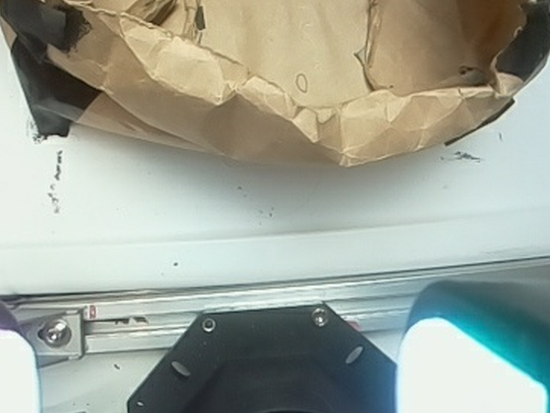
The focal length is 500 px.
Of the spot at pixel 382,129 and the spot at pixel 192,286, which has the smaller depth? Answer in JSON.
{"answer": "spot at pixel 382,129"}
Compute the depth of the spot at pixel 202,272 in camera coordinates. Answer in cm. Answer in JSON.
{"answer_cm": 28.8}
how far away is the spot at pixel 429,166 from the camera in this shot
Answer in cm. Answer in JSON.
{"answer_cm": 30.2}
